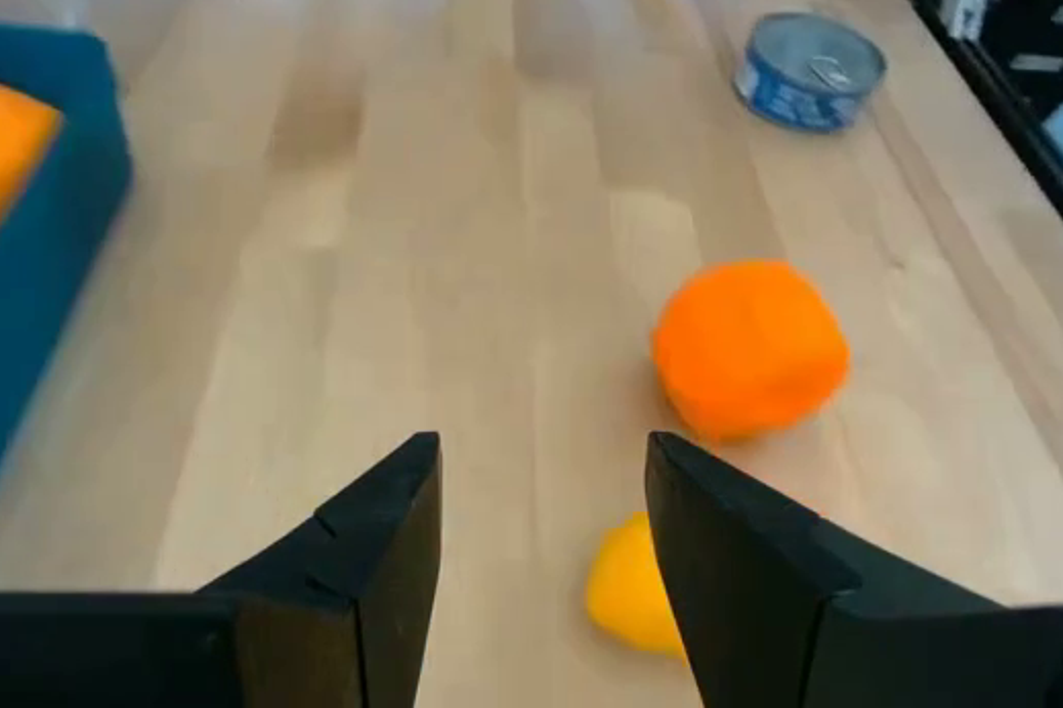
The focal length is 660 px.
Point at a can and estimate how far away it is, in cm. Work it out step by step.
Location: (812, 70)
Endpoints: (745, 49), (868, 95)
Apparent size = √((868 - 745)² + (95 - 49)²) = 131 px
Physical size ≈ 8.1 cm
Distance = focal length · physical size / apparent size = 660 · 8.1 / 131 = 40.8 cm
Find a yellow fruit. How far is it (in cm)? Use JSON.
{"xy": [629, 612], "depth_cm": 22.0}
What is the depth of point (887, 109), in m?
0.456
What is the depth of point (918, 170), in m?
0.419
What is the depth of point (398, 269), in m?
0.329
